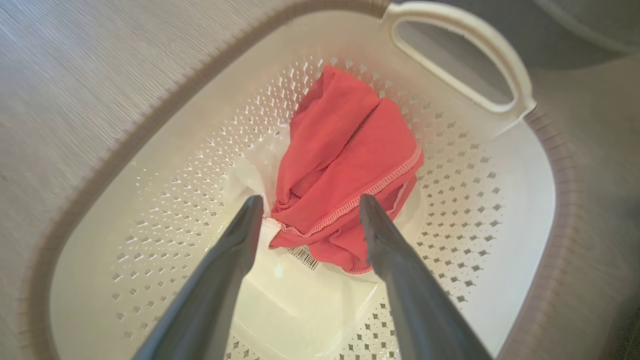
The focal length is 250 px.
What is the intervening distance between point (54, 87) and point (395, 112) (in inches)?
18.42

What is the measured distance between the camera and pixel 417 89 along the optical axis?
7.39 inches

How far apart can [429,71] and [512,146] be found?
3.02 inches

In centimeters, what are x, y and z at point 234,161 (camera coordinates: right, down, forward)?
(-7.1, -1.0, 20.9)

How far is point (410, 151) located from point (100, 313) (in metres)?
0.239

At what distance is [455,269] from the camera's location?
20.4cm

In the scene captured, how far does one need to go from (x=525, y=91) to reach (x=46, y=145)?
511 millimetres

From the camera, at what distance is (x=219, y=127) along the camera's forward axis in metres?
0.169

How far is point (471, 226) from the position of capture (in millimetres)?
208

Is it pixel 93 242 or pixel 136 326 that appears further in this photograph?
pixel 136 326

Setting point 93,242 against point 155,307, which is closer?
point 93,242

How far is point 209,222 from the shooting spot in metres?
0.229

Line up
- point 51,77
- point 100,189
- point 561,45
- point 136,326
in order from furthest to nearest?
1. point 51,77
2. point 561,45
3. point 136,326
4. point 100,189

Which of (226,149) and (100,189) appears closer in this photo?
(100,189)

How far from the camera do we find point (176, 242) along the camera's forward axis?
0.658 feet

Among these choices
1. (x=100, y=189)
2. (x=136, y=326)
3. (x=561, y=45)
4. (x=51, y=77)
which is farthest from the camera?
(x=51, y=77)

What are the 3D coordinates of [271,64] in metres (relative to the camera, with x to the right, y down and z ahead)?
(-0.031, -0.074, 0.166)

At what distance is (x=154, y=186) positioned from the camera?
154 millimetres

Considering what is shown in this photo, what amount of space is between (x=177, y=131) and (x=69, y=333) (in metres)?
0.123

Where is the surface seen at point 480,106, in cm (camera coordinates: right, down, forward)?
(11.2, -4.6, 16.6)

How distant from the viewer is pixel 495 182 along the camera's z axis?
185 mm

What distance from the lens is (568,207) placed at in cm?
14.3

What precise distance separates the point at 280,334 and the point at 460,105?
0.877 ft
